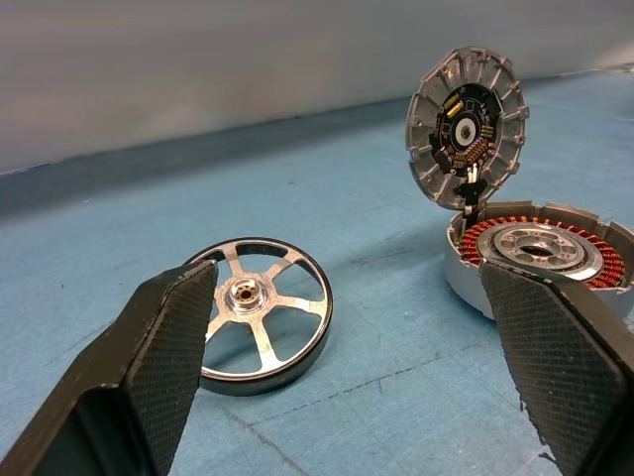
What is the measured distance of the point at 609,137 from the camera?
18.86 inches

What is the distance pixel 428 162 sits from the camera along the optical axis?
224 mm

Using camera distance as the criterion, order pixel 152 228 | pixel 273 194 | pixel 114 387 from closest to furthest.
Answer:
pixel 114 387 → pixel 152 228 → pixel 273 194

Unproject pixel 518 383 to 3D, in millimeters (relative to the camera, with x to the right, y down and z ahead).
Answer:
(45, 32, 87)

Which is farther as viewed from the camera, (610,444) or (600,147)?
(600,147)

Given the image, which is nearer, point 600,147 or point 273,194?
point 273,194

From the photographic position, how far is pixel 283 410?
16.6 cm

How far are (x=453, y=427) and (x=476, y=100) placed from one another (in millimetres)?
178

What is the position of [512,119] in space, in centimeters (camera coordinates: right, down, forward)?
(11.7, -7.3, 23.2)

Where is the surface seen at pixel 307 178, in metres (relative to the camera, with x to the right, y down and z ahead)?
(-0.010, -0.063, 0.397)

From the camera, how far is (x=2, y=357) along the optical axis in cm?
21.6

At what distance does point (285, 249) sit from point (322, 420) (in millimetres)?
93

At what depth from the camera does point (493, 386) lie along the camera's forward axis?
169mm

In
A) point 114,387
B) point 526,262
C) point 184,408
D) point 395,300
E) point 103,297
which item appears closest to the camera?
point 114,387

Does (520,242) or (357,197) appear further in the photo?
(357,197)

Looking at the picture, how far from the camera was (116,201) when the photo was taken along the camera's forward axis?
0.396 meters

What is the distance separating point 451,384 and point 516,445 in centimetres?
3.4

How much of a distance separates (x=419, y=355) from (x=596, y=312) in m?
0.126

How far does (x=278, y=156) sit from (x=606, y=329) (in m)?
0.435

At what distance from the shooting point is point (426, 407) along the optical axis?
0.533 ft

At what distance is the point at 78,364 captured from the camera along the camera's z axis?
2.44 inches

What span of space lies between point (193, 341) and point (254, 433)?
9.0 cm

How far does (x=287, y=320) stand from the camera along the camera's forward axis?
0.215 metres
